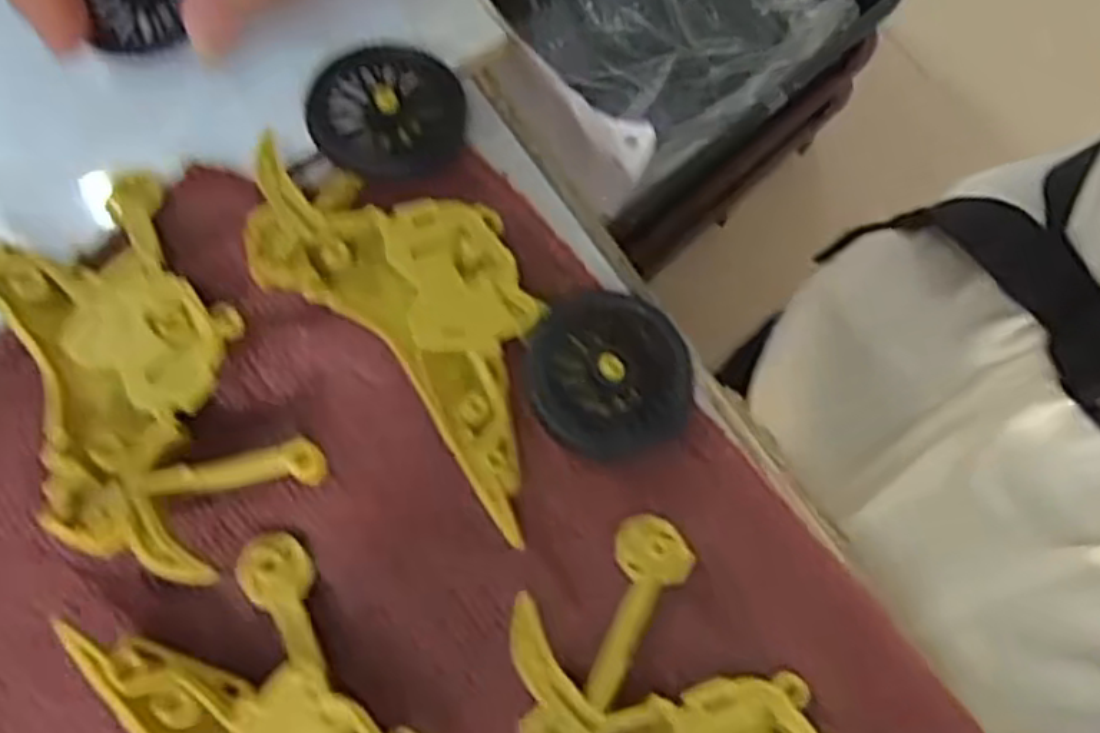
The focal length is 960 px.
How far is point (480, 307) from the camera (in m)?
0.21
